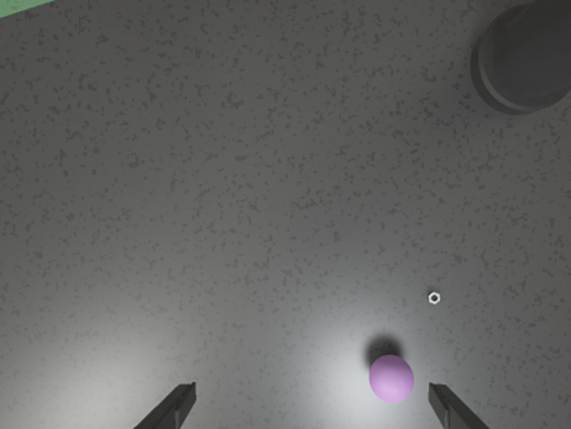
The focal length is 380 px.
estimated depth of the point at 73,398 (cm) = 37
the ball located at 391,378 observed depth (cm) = 31
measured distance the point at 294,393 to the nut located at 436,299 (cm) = 16
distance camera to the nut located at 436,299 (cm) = 34
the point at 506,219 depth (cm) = 34
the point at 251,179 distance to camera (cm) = 35
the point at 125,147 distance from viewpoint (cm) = 36
